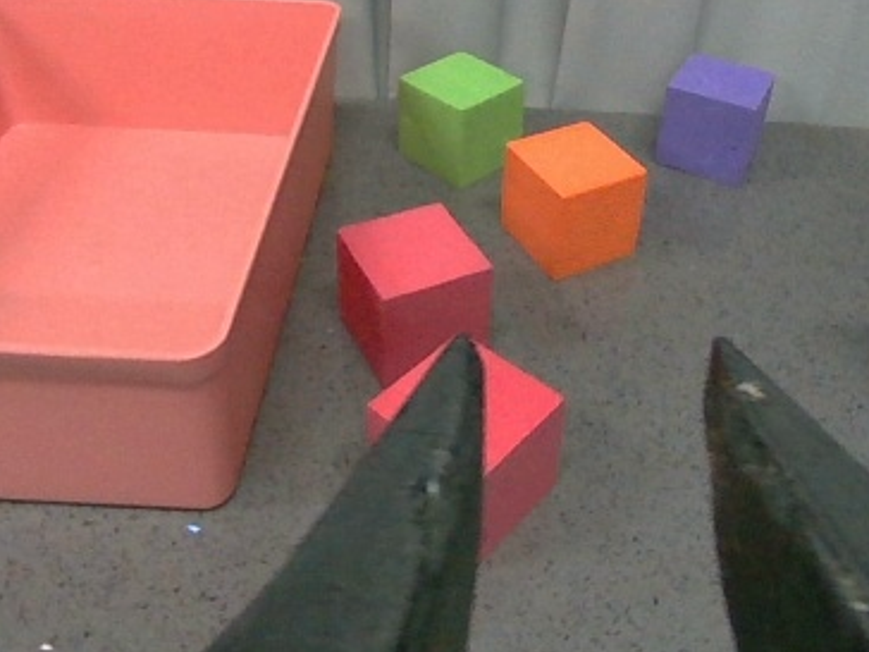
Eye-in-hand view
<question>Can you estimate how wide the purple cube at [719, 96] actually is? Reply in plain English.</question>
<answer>Just about 2.5 in.</answer>
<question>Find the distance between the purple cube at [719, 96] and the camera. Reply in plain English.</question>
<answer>It's roughly 24.7 in from the lens.</answer>
